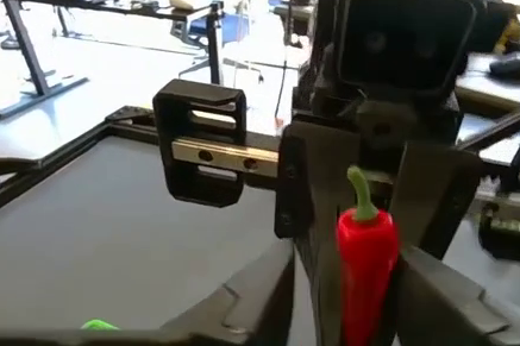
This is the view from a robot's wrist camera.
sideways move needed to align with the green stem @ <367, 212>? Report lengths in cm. Right 0.5 cm
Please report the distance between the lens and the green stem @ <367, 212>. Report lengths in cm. About 9.4 cm
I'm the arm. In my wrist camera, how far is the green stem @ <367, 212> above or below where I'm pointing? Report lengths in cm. Up 1.9 cm
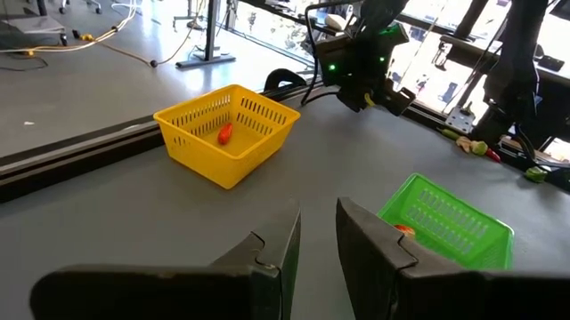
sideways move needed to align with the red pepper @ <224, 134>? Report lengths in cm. Left 9.7 cm
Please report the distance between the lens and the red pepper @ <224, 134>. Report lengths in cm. About 39.2 cm
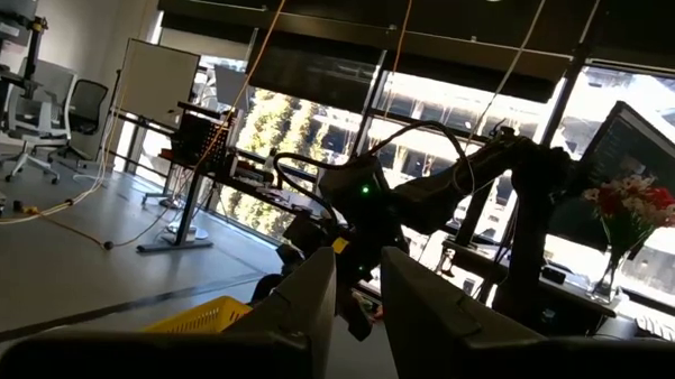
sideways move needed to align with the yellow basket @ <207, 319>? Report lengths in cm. Left 14.9 cm
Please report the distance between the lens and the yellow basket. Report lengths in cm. About 44.6 cm
